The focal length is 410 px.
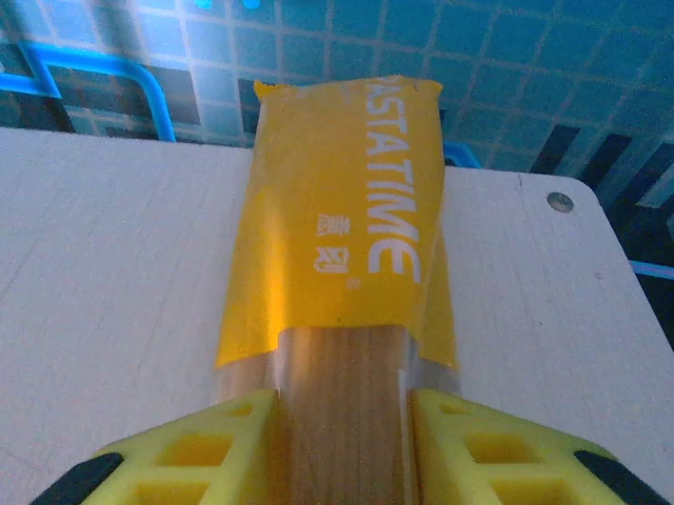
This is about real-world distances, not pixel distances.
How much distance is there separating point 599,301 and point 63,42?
1.387ft

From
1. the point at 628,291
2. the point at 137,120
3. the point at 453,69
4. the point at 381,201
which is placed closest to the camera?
the point at 381,201

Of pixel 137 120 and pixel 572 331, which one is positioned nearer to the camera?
pixel 572 331

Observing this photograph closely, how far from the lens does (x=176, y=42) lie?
0.325 metres

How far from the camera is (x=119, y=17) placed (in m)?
0.316

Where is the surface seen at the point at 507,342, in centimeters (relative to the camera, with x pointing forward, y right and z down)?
(14.3, 5.9, 3.0)

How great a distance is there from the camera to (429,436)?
0.072 meters

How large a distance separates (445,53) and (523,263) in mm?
204

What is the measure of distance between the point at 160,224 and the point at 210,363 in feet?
0.214

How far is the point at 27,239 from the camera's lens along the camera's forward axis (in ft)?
0.508

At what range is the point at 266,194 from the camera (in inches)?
5.78

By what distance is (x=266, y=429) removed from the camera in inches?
2.91

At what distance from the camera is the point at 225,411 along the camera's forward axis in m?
0.078

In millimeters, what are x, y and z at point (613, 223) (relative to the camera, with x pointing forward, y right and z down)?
(399, 269, -33)

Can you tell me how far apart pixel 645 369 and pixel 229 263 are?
152mm

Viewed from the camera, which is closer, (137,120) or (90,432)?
(90,432)

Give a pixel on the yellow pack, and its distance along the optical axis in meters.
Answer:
(336,243), 0.125 meters

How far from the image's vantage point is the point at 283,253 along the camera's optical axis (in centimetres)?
12.7
